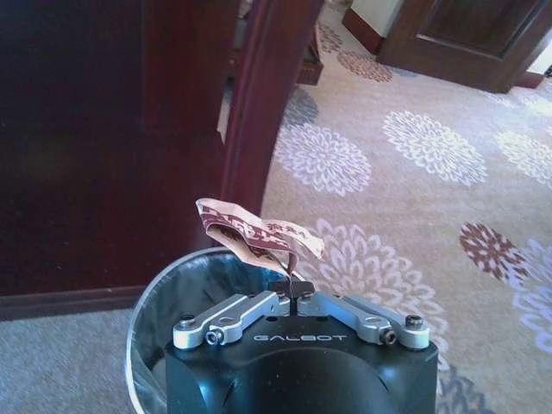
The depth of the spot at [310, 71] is 114.3 centimetres.
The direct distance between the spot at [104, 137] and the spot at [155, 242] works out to 30.4 centimetres.
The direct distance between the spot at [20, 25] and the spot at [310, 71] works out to 80.8 centimetres.
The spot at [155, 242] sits 64.1 centimetres from the camera.
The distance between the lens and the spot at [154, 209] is 68.6 centimetres.
